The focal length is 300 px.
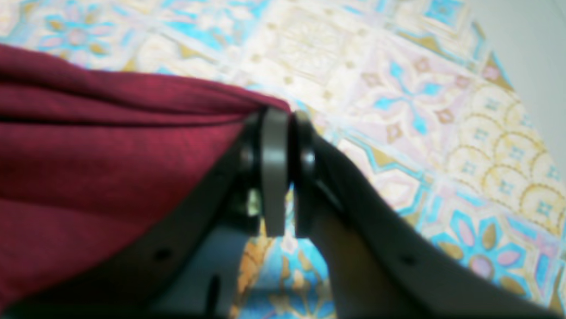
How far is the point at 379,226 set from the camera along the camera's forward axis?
2.60 inches

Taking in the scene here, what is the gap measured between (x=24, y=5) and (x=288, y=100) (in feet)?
0.810

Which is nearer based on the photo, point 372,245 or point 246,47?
point 372,245

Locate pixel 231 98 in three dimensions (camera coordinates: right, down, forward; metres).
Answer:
(-0.035, -0.042, 0.201)

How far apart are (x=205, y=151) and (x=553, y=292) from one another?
9.95 inches

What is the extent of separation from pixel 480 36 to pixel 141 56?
28.3cm

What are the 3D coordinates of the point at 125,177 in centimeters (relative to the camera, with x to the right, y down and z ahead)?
(-10.2, 1.2, 19.3)

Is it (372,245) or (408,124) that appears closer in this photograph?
(372,245)

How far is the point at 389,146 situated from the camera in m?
0.224

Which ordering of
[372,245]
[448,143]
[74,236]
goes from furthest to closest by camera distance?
[448,143] > [74,236] > [372,245]

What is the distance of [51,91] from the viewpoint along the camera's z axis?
196 mm

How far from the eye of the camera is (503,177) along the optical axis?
219 mm

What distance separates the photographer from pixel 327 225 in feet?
0.278

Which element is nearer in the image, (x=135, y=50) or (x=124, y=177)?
(x=124, y=177)

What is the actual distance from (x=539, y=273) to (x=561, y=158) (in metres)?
0.088

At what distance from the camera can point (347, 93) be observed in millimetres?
234

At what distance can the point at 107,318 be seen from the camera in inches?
1.53

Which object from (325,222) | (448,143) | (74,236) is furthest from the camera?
(448,143)

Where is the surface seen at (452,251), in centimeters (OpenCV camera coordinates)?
(11.7, 6.3, 20.8)

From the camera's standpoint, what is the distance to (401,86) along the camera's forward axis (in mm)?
235

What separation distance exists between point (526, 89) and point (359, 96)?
134mm

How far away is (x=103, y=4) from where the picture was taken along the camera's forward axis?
0.826 ft

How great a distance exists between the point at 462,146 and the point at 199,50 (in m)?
0.221
